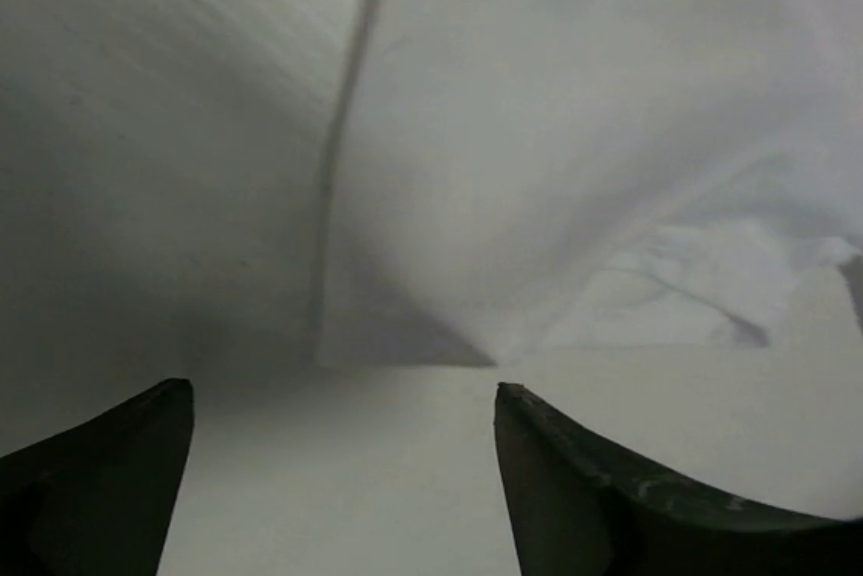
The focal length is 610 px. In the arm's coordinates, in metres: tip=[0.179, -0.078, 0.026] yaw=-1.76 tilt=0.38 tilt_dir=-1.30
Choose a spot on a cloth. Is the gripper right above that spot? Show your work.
Cloth: at (569, 119)
Spot straight below the gripper: (322, 352)
Gap right in the image ≈ 0.059 m
Gap up in the image ≈ 0.057 m
Image right, in the arm's axes = (cos(yaw), sin(yaw)) = (cos(-1.76), sin(-1.76)) = (-0.188, -0.982)
Image up, in the arm's axes = (-sin(yaw), cos(yaw)) = (0.982, -0.188)
Move = gap right · image right + gap up · image up = 0.059 · (-0.188, -0.982) + 0.057 · (0.982, -0.188) = (0.045, -0.069) m
Goal = tip + move = (0.179, -0.078) + (0.045, -0.069) = (0.224, -0.147) m
Length of the move = √(0.045² + (-0.069)²) = 0.082 m
Lined up (within 0.02 m)? 0.082 ≥ 0.02, so no
